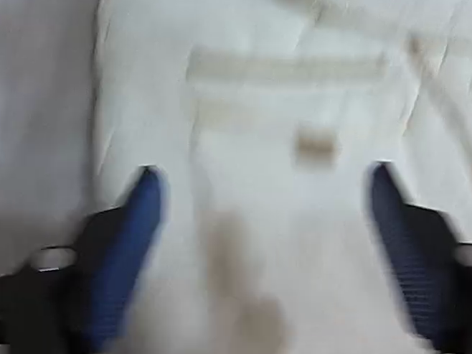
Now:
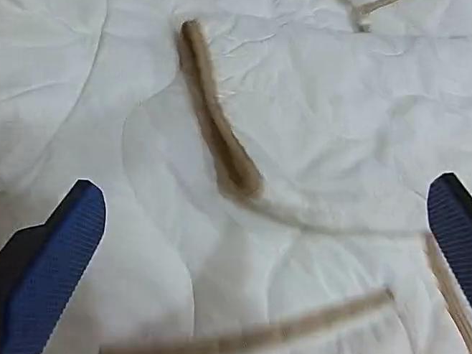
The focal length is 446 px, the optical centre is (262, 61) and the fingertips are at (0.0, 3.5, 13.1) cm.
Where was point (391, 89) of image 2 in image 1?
out of view
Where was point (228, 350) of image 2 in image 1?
[274, 78]
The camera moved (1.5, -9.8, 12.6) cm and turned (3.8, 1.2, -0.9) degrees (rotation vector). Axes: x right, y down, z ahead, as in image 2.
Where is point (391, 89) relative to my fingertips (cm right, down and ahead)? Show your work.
Same point in image 1: out of view, so can't triangulate
Depth ≈ 31.1 cm
Right of the camera ≈ 9.3 cm
Down from the camera ≈ 2.0 cm
From the fingertips = (right, down, depth) - fingertips = (9.3, 2.0, 31.1) - (0.0, 3.5, 13.1) = (9.3, -1.5, 18.0) cm
Between the fingers? no
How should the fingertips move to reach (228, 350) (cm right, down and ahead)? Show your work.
Same point in image 1: (274, 78)
Lens distortion: too large to triangulate
Depth ≈ 15.3 cm
Right of the camera ≈ -1.4 cm
Down from the camera ≈ 11.7 cm
From the fingertips = (right, down, depth) - fingertips = (-1.4, 11.7, 15.3) - (0.0, 3.5, 13.1) = (-1.4, 8.2, 2.2) cm
Between the fingers? no
